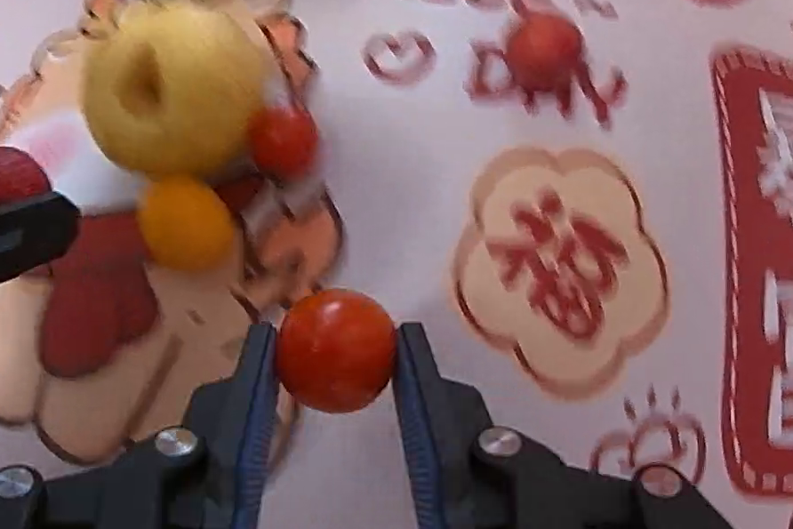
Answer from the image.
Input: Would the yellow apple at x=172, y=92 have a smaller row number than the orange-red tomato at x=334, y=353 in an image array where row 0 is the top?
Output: yes
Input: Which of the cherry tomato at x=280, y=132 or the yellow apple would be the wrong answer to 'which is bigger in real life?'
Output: the cherry tomato
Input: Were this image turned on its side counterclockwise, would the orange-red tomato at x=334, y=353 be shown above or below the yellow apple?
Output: above
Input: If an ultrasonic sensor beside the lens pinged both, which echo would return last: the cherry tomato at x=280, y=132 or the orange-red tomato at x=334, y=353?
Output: the cherry tomato
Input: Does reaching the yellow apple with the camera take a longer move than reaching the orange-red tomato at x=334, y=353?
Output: yes
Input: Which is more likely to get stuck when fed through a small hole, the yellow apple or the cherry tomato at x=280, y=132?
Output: the yellow apple
